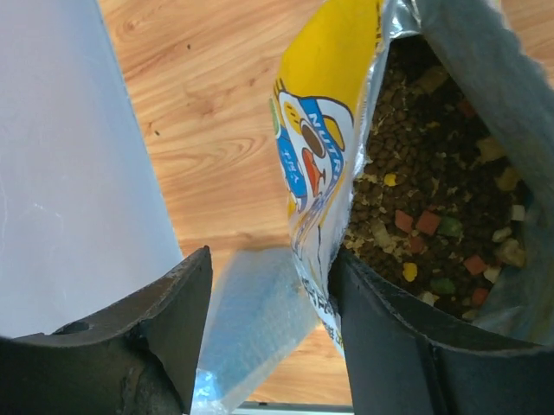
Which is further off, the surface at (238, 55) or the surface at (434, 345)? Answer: the surface at (238, 55)
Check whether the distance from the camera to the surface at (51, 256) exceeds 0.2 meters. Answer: yes
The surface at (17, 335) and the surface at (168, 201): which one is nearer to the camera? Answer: the surface at (17, 335)
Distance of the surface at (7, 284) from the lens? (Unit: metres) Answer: 0.362 meters
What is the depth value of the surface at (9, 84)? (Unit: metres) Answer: 0.398 meters
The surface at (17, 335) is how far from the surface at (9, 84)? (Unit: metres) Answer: 0.262 meters
